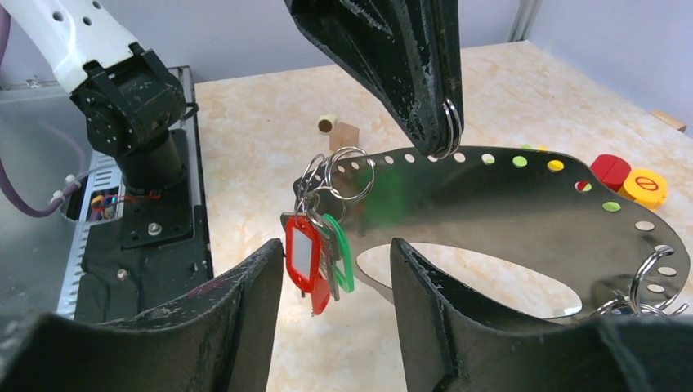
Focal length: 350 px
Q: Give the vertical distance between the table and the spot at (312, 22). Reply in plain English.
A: It's 0.251 m up.
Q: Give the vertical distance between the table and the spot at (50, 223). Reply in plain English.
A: Its height is 0.000 m.
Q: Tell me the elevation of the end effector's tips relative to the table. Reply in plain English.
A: The drop is 0.181 m.
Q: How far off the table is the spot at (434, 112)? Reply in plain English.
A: It's 0.245 m up.
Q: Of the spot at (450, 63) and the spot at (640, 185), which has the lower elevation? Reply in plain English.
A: The spot at (640, 185) is lower.
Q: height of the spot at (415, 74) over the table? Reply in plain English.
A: It's 0.254 m up.
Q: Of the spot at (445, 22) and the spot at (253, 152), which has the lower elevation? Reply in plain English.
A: The spot at (253, 152) is lower.
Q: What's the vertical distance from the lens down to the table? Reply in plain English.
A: It's 0.302 m up.
